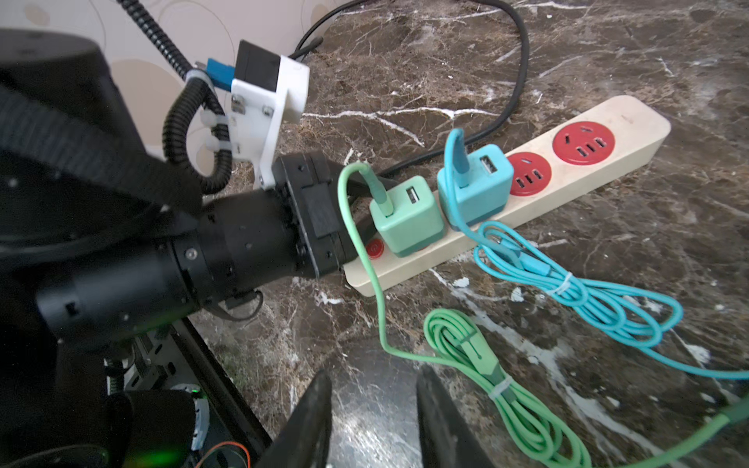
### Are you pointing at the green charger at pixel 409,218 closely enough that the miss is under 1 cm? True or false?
false

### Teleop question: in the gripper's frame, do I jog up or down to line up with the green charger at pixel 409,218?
For pointing at the green charger at pixel 409,218, the required vertical shift in the gripper's own frame is up.

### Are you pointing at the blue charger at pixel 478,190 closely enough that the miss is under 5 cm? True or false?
false

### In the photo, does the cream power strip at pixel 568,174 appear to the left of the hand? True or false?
false

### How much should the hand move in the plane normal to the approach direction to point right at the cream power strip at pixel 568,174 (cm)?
Go 13.7 cm to the right and 3.9 cm up.

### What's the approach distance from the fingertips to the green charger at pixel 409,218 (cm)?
About 9.1 cm.

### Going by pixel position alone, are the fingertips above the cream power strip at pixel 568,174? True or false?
False.

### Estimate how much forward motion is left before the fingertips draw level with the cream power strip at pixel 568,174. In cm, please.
Roughly 12.1 cm ahead of the tips.

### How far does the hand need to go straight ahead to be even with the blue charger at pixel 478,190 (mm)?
88 mm.

